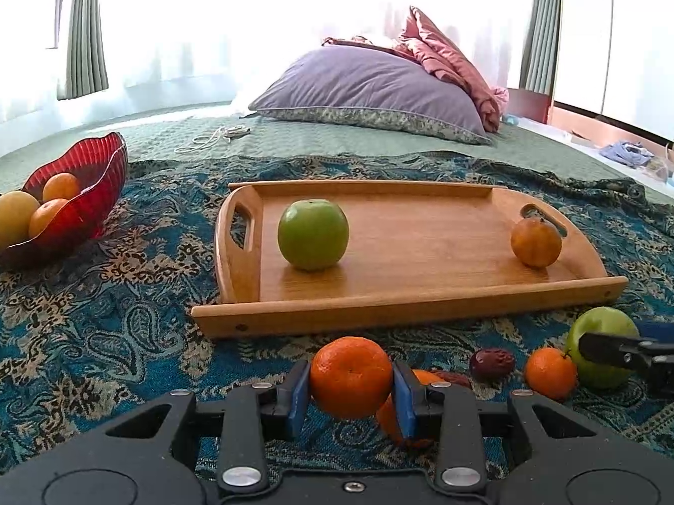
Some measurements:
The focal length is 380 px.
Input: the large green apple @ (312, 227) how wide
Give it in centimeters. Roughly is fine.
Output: about 5 cm
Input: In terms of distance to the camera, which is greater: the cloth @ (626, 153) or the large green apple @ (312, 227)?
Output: the cloth
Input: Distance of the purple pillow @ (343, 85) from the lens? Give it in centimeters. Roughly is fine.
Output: about 92 cm
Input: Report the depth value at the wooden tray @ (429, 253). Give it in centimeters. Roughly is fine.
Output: about 34 cm
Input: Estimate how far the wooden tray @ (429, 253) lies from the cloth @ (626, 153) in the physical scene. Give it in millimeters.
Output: about 1121 mm
